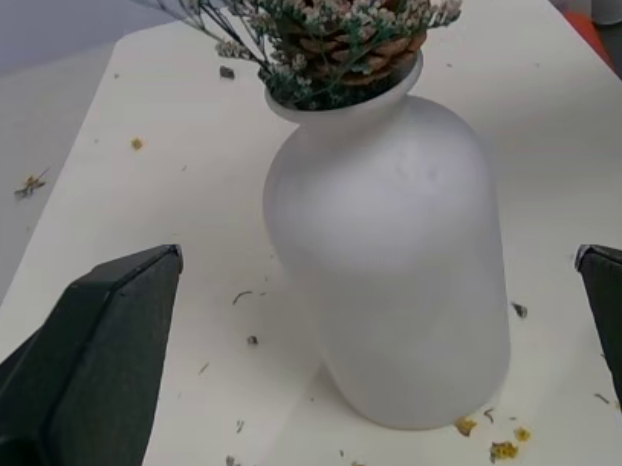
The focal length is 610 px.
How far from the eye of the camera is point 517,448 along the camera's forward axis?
0.212 m

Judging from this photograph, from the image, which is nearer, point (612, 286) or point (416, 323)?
point (612, 286)

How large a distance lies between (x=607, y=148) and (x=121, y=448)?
0.308 metres

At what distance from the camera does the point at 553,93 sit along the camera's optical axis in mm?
362

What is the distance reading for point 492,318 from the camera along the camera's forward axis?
0.678 feet

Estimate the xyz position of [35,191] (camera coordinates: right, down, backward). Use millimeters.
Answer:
(-204, -31, -447)

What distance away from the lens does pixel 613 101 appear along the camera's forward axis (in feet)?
1.121

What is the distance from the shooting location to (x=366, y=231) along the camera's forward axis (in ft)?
0.545

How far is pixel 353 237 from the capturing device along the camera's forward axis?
168 mm

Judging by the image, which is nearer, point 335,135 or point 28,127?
point 335,135

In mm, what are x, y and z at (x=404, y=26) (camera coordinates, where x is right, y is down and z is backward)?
(22, -49, -140)

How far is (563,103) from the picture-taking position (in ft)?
1.160

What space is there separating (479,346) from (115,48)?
55.3 centimetres

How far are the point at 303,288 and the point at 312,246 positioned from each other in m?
0.020

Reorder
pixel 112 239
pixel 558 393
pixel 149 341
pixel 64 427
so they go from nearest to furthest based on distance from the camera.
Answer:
pixel 64 427 → pixel 149 341 → pixel 558 393 → pixel 112 239

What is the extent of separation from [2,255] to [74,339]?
14.55 inches

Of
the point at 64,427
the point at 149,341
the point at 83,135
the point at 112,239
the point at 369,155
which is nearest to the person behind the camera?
the point at 64,427

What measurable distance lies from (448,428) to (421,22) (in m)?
0.152

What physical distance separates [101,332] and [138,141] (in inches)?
16.19

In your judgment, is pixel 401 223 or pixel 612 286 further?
pixel 401 223

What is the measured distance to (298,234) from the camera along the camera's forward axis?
0.581ft

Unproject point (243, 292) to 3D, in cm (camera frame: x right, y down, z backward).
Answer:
(-3.4, 3.0, -30.7)

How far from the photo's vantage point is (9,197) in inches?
17.70
